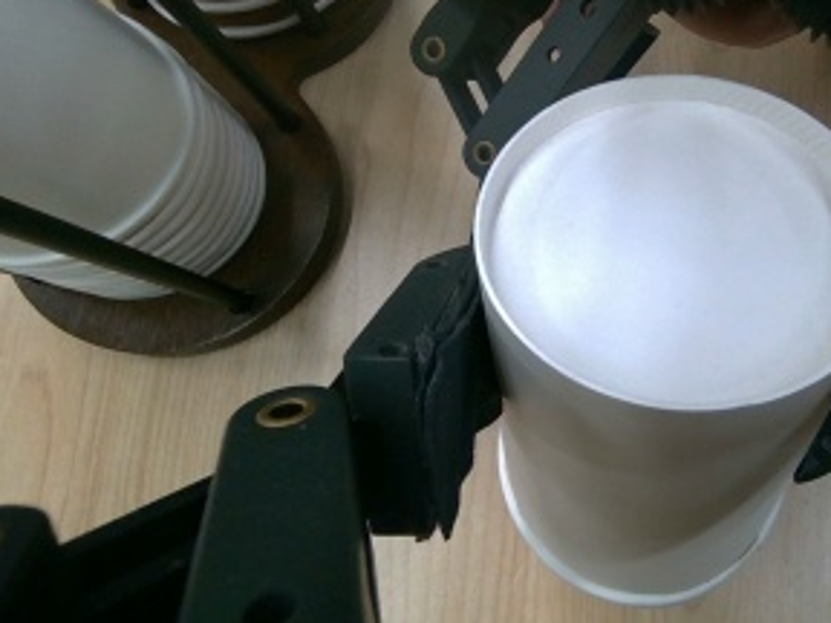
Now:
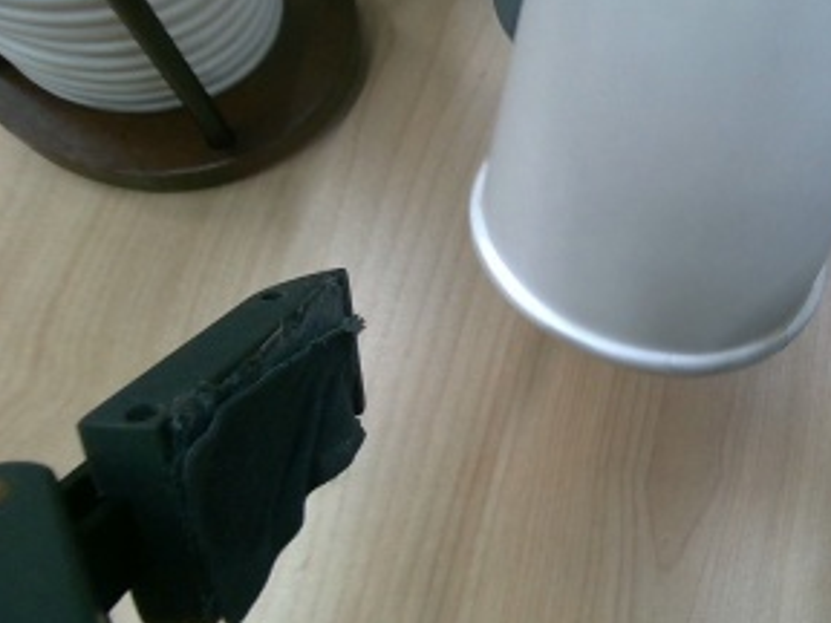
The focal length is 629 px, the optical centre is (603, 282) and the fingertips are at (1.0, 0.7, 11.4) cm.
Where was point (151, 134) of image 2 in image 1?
[182, 311]
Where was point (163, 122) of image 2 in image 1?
[189, 301]
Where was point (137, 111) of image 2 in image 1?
[165, 294]
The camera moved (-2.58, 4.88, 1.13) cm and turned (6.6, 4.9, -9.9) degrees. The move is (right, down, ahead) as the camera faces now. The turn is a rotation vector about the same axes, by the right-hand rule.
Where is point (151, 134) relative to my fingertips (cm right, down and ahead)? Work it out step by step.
Match in image 1: (182, 311)
Lens distortion: small
Corrected for the turn = (182, 311) rotated by (-6.6, -4.9, 9.9) degrees = (92, 305)
Shift in y = 305 - 134 = 171 px
Pixels from centre = 305 - 282 = 23 px
Depth = (focal length * move down - pixels from centre * move ahead) / shift = (629 * 4.88 - 23 * 1.13) / 171 = (3069.52 - 25.99) / 171 = 3043.53 / 171 = 17.8 cm
Right of the camera: about -12.9 cm
Down from the camera: about -4.3 cm
From the fingertips = (right, down, depth) - fingertips = (-12.9, -4.3, 17.8) - (1.0, 0.7, 11.4) = (-13.9, -5.0, 6.4) cm
Between the fingers? no
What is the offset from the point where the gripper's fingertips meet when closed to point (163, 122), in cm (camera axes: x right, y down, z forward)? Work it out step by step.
Match in image 1: (189, 301)
Lens distortion: small
Corrected for the turn = (189, 301) rotated by (-6.6, -4.9, 9.9) degrees = (102, 296)
Shift in y = 296 - 122 = 174 px
Pixels from centre = 296 - 282 = 14 px
Depth = (focal length * move down - pixels from centre * move ahead) / shift = (629 * 4.88 - 14 * 1.13) / 174 = (3069.52 - 15.82) / 174 = 3053.7 / 174 = 17.6 cm
Right of the camera: about -12.5 cm
Down from the camera: about -4.5 cm
From the fingertips = (right, down, depth) - fingertips = (-12.5, -4.5, 17.6) - (1.0, 0.7, 11.4) = (-13.5, -5.2, 6.2) cm
Between the fingers? no
